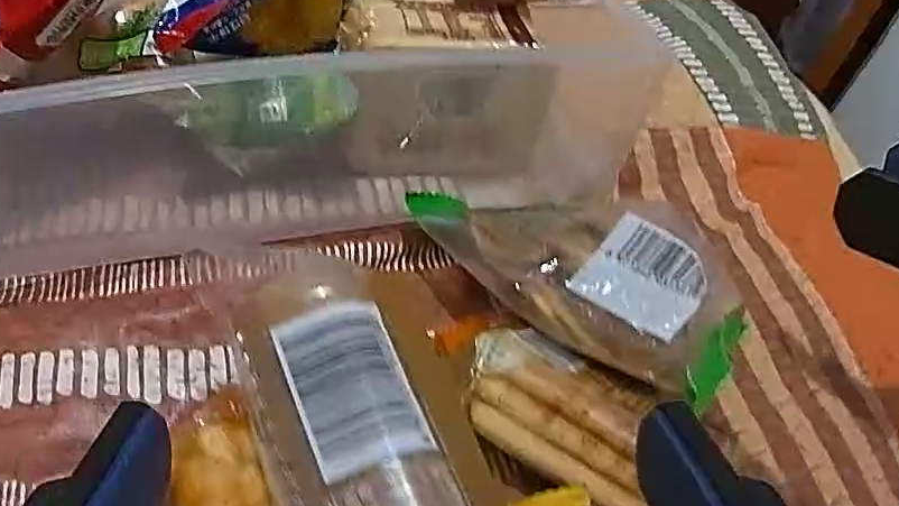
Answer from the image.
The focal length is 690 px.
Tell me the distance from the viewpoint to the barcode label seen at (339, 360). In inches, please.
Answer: around 4.7 inches
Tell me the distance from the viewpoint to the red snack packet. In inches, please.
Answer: around 7.0 inches
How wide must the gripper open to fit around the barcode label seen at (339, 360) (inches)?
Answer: around 0.8 inches
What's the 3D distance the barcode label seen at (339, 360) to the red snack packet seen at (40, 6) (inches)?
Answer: around 5.7 inches
